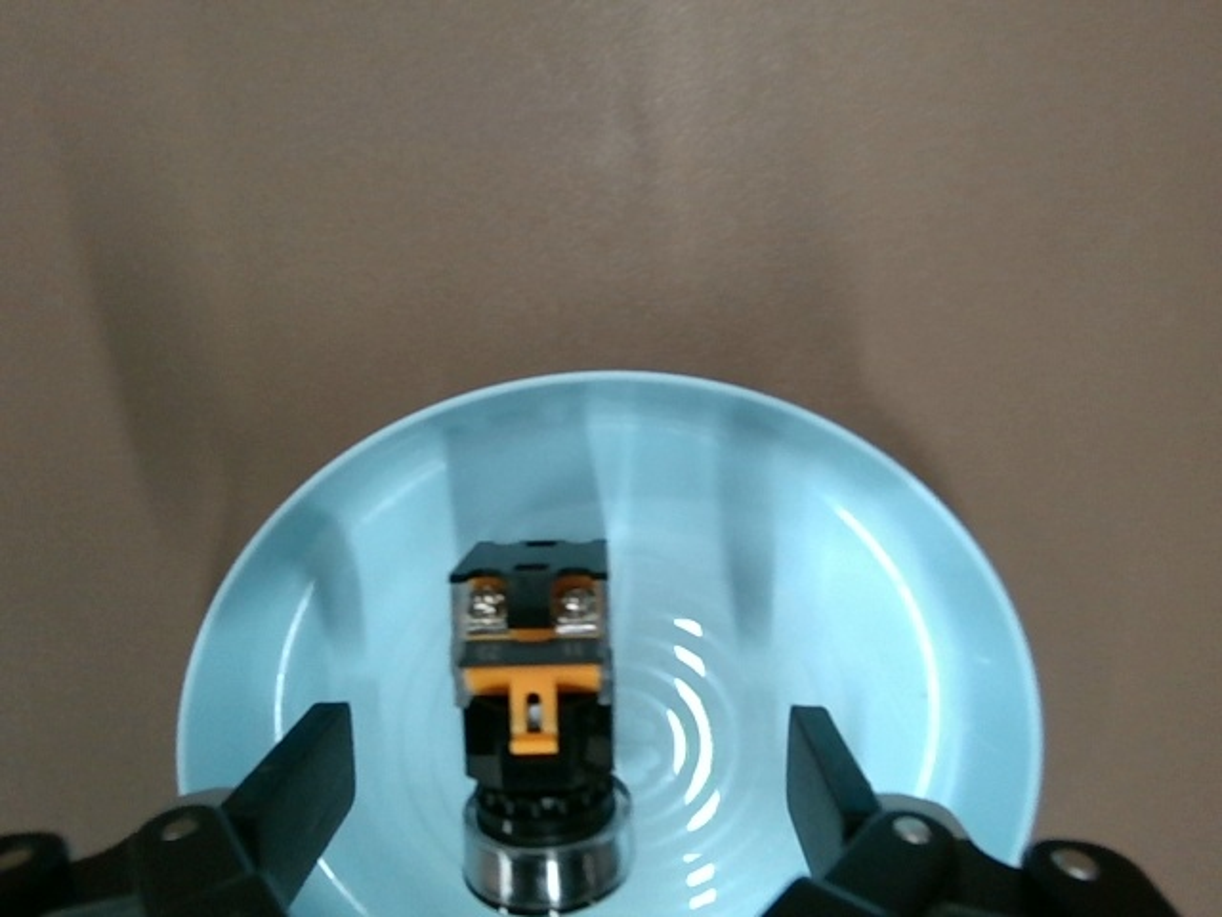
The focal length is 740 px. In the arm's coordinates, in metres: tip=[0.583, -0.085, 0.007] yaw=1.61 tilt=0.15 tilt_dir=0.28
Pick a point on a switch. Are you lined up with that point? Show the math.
Switch: pixel (537, 717)
Going straight down, the gripper lands at: (570, 746)
Offset right in the picture ~ -0.004 m
Offset up in the picture ~ 0.023 m
Picture right, in the arm's axes = (cos(yaw), sin(yaw)) = (cos(1.61), sin(1.61)) = (-0.039, 0.999)
Picture up, in the arm's axes = (-sin(yaw), cos(yaw)) = (-0.999, -0.039)
Move = offset right * picture right + offset up * picture up = -0.004 * (-0.039, 0.999) + 0.023 * (-0.999, -0.039) = (-0.023, -0.005) m
Target = tip + move = (0.583, -0.085) + (-0.023, -0.005) = (0.560, -0.090) m
Length of the move = sqrt((-0.023)**2 + (-0.005)**2) = 0.024 m
Lined up (within 0.02 m)? 0.024 >= 0.02, so no
